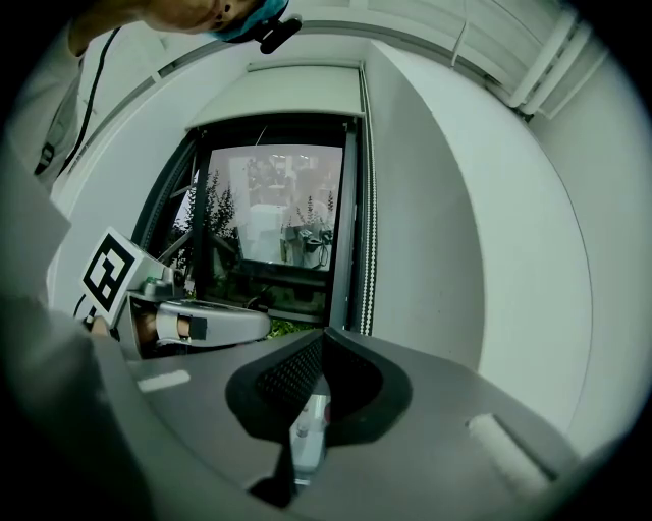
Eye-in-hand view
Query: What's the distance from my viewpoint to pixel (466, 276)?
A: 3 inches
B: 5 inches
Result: A: 3 inches
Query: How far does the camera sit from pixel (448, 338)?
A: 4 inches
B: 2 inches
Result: A: 4 inches
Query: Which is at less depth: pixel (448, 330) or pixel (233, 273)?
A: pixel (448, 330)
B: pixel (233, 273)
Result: A: pixel (448, 330)
